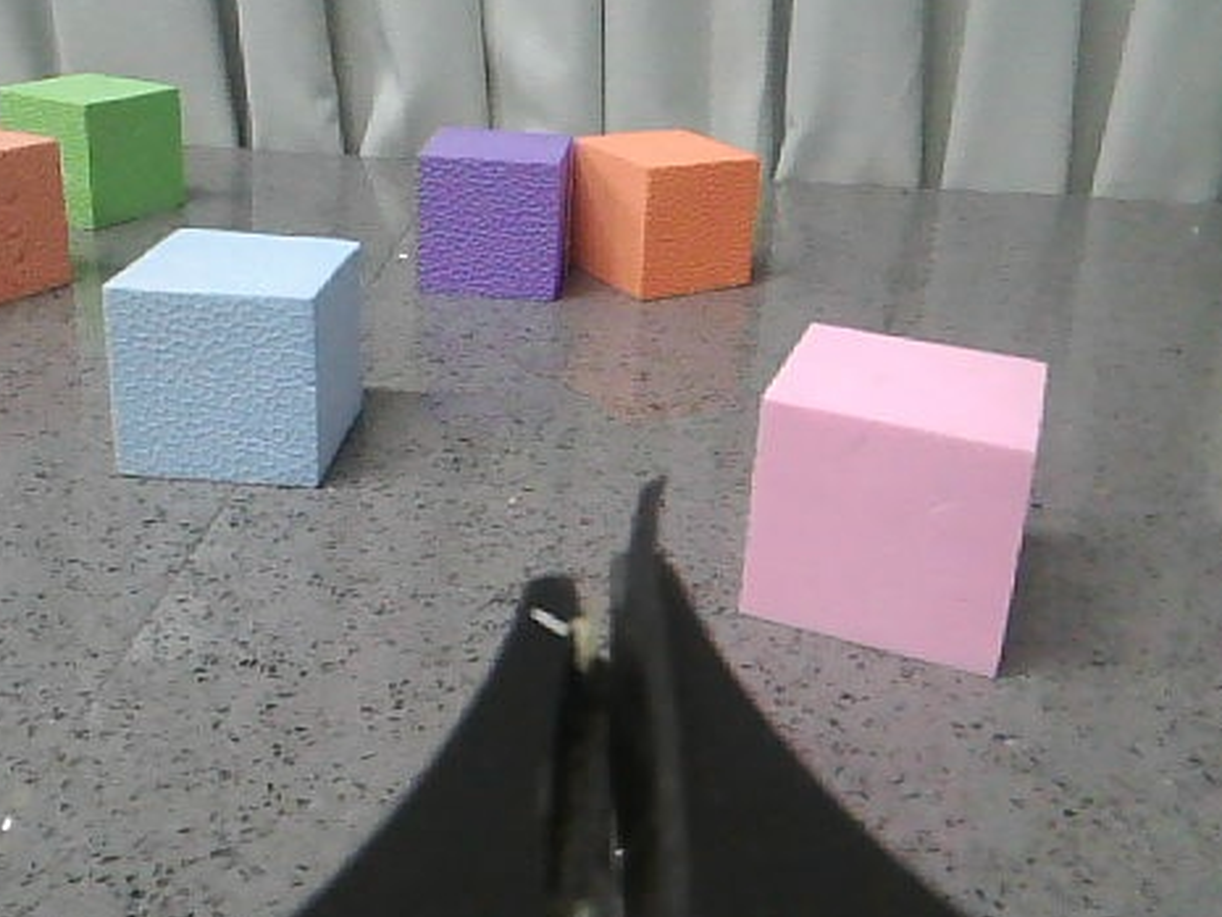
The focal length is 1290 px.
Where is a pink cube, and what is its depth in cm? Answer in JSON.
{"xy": [894, 495], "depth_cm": 30.0}
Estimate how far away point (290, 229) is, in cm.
62.8
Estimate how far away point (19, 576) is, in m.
0.327
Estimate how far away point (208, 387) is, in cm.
37.1
